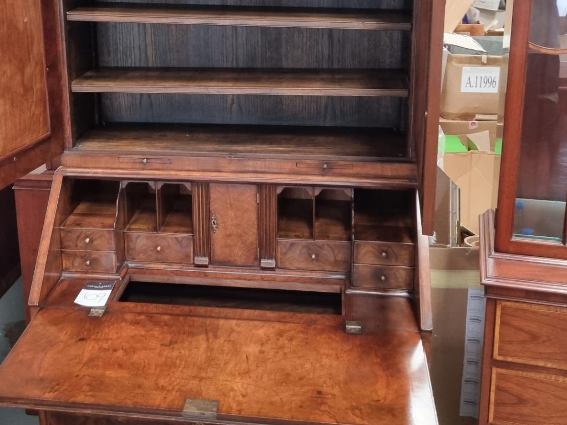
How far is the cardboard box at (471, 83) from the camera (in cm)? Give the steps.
Endpoints: (469, 53), (469, 120)
Physical size: about 21.5 cm
Size in pixels = 120 - 53 = 67 px
Focal length: about 750 px
Distance from the camera = focal length * physical size / size in pixels = 750 * 21.5 / 67 = 240.7 cm
